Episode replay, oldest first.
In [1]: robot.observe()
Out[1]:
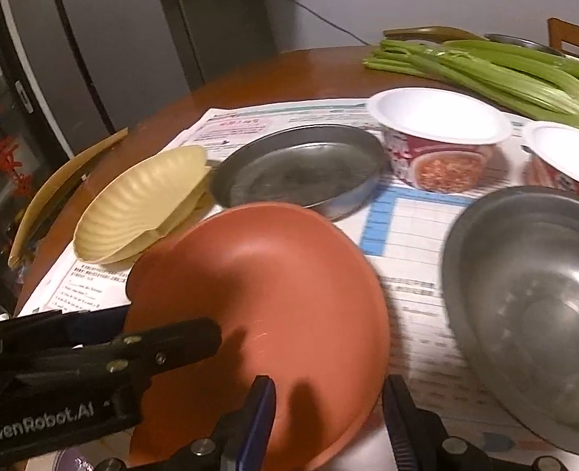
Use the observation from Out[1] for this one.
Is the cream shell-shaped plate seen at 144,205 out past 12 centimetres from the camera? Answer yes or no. yes
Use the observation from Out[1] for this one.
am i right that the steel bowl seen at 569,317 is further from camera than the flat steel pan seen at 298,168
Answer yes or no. no
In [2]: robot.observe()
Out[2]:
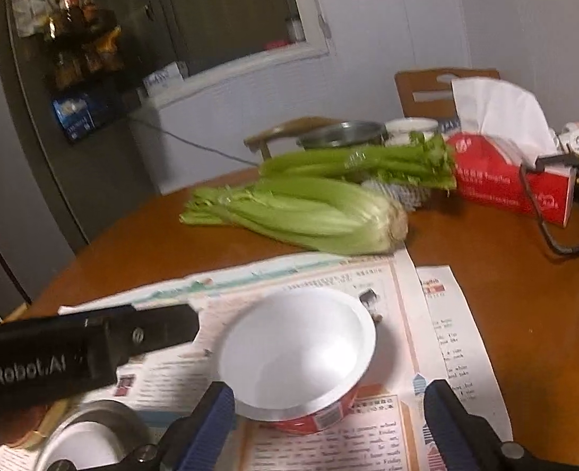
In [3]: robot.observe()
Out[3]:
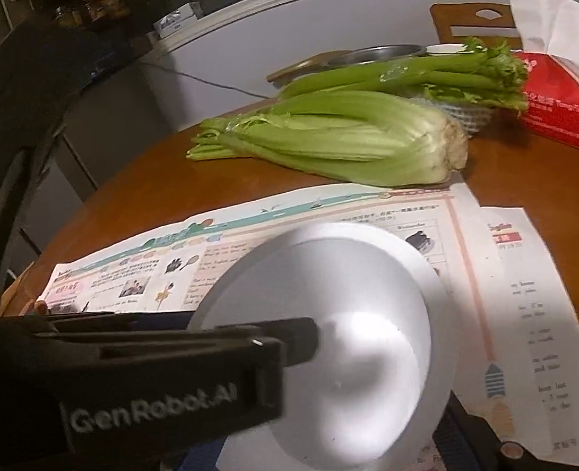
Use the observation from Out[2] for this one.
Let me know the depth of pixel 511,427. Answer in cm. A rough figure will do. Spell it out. fourteen centimetres
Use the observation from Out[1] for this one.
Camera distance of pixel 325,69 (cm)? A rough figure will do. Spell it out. fifty-four centimetres
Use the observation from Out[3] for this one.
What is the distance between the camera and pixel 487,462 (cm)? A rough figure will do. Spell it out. five centimetres
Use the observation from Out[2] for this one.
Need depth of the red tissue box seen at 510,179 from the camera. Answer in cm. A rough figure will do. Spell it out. thirty-one centimetres
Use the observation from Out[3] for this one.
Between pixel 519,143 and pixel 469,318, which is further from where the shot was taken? pixel 519,143
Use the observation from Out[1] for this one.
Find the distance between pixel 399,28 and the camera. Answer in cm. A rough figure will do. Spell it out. one hundred fourteen centimetres
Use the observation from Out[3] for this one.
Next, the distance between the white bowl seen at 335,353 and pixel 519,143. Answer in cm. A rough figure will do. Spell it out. twenty-eight centimetres
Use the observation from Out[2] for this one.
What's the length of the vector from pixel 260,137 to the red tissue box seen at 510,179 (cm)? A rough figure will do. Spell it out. one hundred eighteen centimetres
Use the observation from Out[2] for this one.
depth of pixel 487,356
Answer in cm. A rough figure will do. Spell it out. nineteen centimetres
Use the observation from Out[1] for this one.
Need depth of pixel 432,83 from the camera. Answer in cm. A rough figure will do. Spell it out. forty-one centimetres
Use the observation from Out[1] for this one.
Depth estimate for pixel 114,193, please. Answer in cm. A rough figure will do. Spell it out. thirty-one centimetres
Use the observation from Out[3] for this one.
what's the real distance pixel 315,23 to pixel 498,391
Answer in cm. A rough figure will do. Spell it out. one hundred thirty-two centimetres
